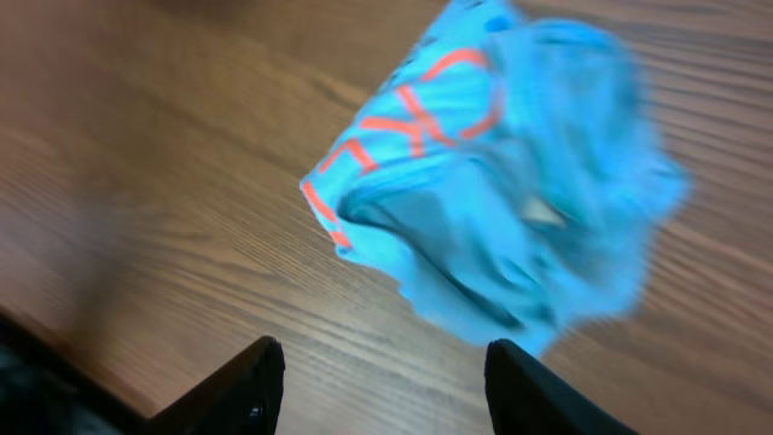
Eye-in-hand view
Are my fingertips within 10 cm of the pale blue cloth at (505,222)?
Answer: no
